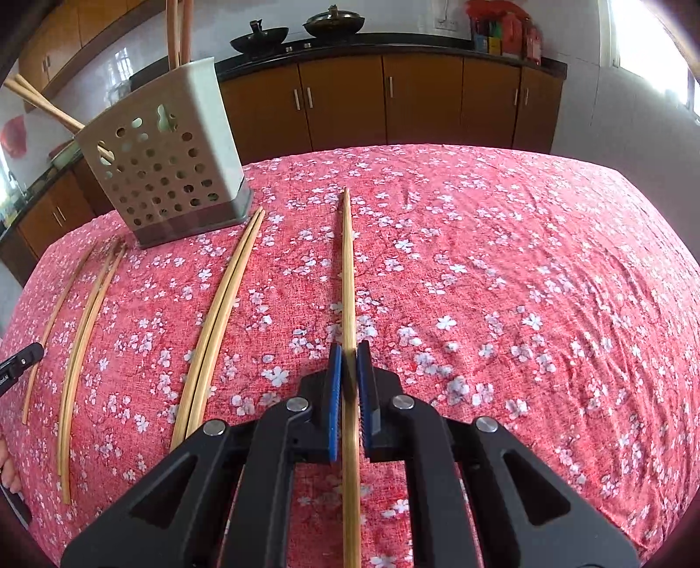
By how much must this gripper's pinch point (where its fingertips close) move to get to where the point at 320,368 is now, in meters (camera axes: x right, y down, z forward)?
(-0.015, 0.005, 0.000)

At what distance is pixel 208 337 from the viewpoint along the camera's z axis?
0.469 feet

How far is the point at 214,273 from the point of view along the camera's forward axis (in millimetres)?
181

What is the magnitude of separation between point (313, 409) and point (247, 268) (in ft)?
0.431

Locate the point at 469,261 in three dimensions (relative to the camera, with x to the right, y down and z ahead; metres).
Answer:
(0.080, -0.015, 0.168)

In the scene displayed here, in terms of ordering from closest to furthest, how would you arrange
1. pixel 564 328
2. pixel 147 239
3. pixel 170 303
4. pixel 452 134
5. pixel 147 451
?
1. pixel 147 451
2. pixel 564 328
3. pixel 170 303
4. pixel 147 239
5. pixel 452 134

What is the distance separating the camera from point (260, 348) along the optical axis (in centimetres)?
13.9

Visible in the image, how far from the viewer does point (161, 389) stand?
12.3 cm

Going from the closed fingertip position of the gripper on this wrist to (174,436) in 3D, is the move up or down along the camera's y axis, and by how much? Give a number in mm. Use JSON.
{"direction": "down", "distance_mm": 43}

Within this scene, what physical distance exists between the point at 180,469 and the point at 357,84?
136.4 cm

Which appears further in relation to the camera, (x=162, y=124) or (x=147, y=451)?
(x=162, y=124)

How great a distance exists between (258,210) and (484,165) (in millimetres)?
250

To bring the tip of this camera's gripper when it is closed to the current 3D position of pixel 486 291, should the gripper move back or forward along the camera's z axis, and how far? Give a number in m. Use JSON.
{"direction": "forward", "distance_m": 0.022}

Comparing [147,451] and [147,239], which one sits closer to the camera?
[147,451]

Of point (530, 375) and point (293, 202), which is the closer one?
point (530, 375)

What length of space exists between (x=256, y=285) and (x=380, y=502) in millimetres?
144

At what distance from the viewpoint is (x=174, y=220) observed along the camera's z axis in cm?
20.4

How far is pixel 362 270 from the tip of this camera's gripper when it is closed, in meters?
0.062

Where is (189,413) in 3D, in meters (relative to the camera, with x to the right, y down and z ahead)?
(-0.084, 0.068, 0.112)

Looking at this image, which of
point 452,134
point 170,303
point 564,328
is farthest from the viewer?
point 452,134

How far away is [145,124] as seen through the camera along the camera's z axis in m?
0.129

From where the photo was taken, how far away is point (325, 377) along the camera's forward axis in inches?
3.59

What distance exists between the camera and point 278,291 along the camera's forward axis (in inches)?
6.48

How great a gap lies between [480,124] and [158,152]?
1.566 m

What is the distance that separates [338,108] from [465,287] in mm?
1257

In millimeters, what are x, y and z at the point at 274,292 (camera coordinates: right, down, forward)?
(-47, 5, 164)

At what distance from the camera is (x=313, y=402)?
3.00 inches
